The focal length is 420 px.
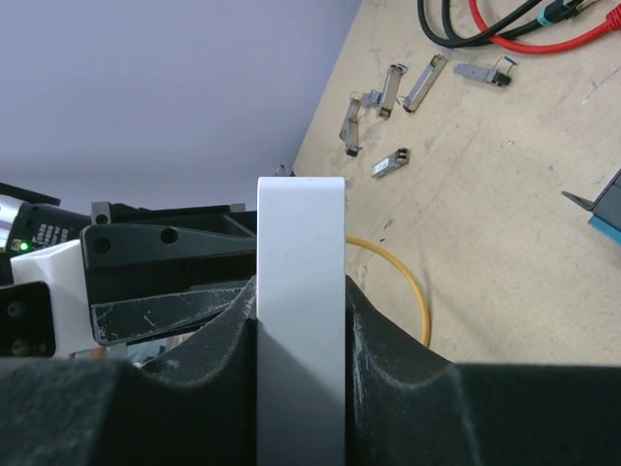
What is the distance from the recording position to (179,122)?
70.7 centimetres

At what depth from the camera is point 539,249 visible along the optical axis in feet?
0.871

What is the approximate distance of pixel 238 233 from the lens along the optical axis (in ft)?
0.760

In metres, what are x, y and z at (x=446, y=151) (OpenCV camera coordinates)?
(0.119, -0.071, 0.371)

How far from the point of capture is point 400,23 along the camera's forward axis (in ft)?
1.658

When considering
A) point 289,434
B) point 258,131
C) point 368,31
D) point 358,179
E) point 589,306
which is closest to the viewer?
point 289,434

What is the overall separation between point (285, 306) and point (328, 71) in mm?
676

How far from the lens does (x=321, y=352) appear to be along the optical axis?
0.101 meters

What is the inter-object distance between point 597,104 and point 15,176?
80.6cm

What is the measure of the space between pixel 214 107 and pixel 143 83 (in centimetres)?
11.6

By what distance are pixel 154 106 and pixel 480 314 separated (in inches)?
23.66

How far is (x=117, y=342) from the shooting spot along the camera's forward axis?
0.207 meters

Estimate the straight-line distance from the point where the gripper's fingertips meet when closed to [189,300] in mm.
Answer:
83

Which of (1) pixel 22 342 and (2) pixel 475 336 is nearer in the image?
(1) pixel 22 342

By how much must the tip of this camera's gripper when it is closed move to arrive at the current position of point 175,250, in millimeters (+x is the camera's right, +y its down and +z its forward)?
(-64, -19, 61)

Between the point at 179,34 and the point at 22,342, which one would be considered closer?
the point at 22,342

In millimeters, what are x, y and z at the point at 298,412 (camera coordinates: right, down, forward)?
(-3, 42, 99)

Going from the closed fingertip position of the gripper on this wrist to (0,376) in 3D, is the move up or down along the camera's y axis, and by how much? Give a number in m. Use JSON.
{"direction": "up", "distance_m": 0.016}

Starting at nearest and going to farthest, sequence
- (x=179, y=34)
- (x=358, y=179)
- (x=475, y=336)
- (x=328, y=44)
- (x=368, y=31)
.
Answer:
(x=475, y=336) → (x=358, y=179) → (x=368, y=31) → (x=179, y=34) → (x=328, y=44)

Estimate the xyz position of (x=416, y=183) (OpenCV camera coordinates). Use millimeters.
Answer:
(100, -47, 400)

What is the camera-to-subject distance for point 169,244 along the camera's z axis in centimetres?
21.0

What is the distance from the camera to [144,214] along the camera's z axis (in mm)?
241

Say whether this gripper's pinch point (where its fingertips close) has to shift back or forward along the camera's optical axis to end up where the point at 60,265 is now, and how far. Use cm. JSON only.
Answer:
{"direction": "forward", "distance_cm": 6.8}

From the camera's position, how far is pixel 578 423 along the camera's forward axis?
3.2 cm

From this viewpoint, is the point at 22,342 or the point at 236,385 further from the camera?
the point at 22,342

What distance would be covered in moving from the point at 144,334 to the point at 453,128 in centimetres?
29.8

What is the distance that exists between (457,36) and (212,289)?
0.333 metres
